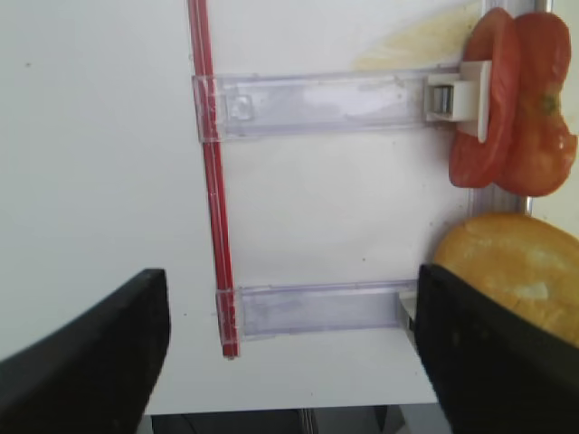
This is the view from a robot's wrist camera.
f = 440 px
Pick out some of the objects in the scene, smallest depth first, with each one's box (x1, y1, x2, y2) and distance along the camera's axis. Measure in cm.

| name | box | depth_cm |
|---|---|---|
| white plastic clip | [424, 61, 491, 143] | 22.0 |
| brown toy bread | [433, 213, 579, 347] | 23.8 |
| clear plastic strip | [194, 68, 458, 142] | 26.3 |
| clear plastic strip | [237, 281, 416, 338] | 30.2 |

